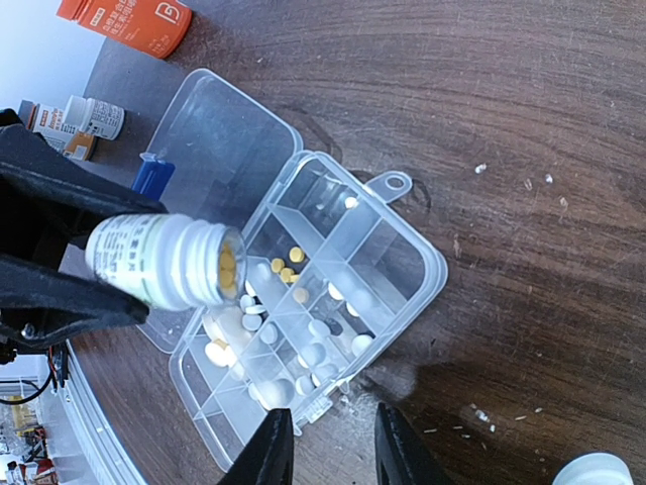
Input: To measure how far the small white bottle at pixel (99, 118) is from the gripper, holding the tape's zero end at the gripper, which way would the tape run as seen from the camera, left or right?
Output: left
Input: After spinning the image half a turn, is the white cap at pixel (75, 110) on the left-hand side?
Output: no
